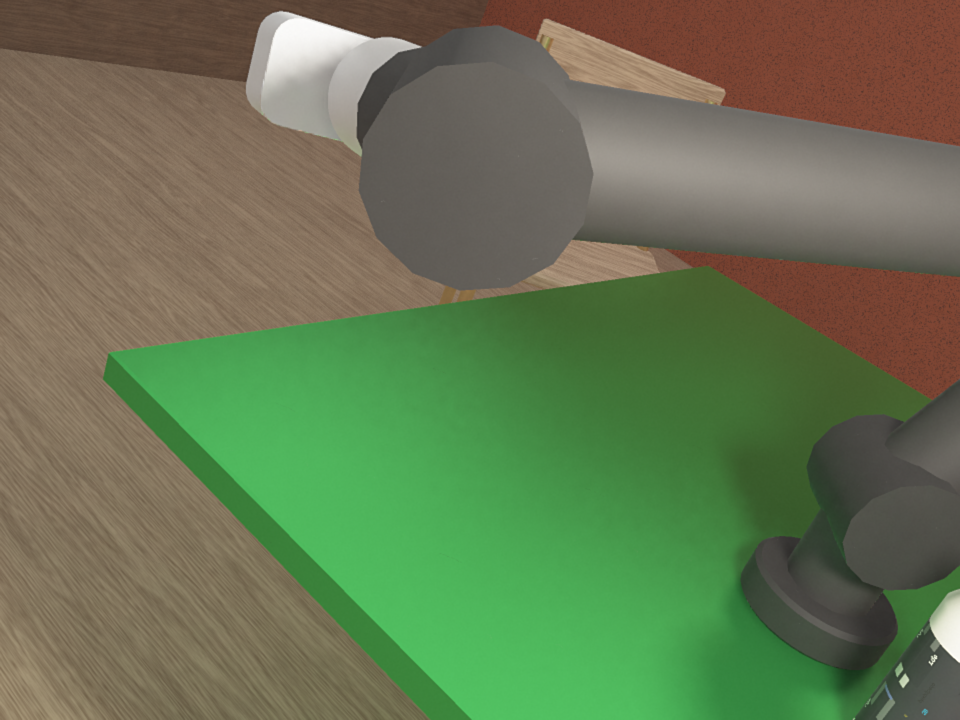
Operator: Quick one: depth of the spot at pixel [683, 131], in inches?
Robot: 17.8 in
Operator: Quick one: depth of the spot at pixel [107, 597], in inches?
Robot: 55.7 in
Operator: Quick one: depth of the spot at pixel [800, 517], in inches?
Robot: 38.5 in
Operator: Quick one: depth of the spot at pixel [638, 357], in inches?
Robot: 46.8 in
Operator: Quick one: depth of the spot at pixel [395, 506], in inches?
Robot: 29.6 in
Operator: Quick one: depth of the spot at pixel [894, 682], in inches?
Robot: 26.3 in
